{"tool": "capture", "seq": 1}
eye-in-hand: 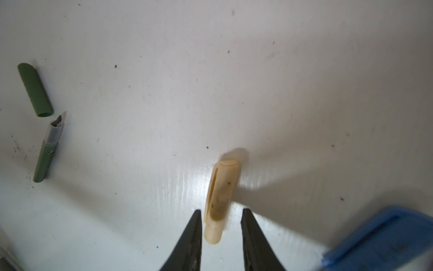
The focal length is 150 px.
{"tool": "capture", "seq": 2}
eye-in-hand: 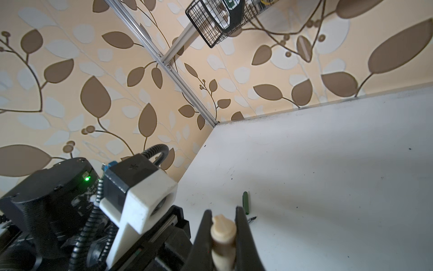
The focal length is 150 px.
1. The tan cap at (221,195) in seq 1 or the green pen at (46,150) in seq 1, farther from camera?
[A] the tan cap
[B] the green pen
[B] the green pen
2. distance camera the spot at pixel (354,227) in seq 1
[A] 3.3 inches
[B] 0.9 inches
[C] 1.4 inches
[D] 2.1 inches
[A] 3.3 inches
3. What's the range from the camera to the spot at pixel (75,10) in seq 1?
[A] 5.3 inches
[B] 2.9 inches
[A] 5.3 inches
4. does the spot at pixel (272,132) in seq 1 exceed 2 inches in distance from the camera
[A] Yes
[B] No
[A] Yes
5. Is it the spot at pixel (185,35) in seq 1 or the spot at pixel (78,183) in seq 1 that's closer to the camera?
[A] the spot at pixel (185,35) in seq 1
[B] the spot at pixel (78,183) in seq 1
[A] the spot at pixel (185,35) in seq 1
